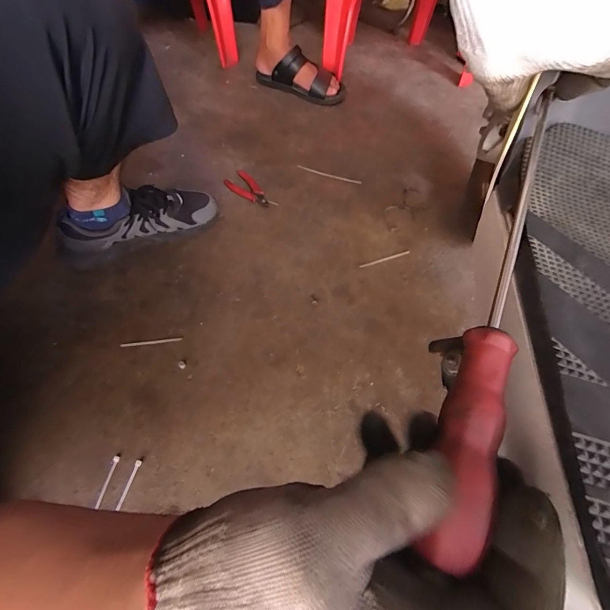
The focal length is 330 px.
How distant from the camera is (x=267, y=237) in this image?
0.636 m

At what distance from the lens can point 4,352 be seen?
53.2 centimetres

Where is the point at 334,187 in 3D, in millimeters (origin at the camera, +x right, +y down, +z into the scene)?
(65, -265, 732)

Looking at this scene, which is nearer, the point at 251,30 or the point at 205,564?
the point at 205,564

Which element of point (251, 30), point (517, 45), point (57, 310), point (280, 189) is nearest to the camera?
point (517, 45)

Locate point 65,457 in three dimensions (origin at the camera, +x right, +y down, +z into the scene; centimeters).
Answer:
(-31.8, 20.1, 43.1)

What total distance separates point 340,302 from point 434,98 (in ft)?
2.552

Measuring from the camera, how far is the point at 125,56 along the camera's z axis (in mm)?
269

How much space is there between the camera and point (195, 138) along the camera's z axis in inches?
32.32

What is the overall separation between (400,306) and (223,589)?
51.5cm

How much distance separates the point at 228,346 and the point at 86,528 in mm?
348

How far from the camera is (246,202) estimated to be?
686 millimetres

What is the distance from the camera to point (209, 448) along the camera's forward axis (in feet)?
1.503

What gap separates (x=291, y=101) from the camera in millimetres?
919

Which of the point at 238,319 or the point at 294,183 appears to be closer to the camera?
the point at 238,319

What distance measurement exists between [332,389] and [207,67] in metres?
1.084

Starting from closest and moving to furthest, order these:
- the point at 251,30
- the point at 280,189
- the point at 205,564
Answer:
1. the point at 205,564
2. the point at 280,189
3. the point at 251,30

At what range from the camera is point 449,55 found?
107.2 centimetres

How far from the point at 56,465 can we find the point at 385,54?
138.1 cm

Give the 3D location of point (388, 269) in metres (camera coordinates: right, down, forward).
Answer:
(0.155, -0.068, 0.618)

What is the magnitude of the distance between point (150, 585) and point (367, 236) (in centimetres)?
61.3

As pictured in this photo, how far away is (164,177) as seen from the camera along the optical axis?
737mm

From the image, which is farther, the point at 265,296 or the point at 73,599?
the point at 265,296
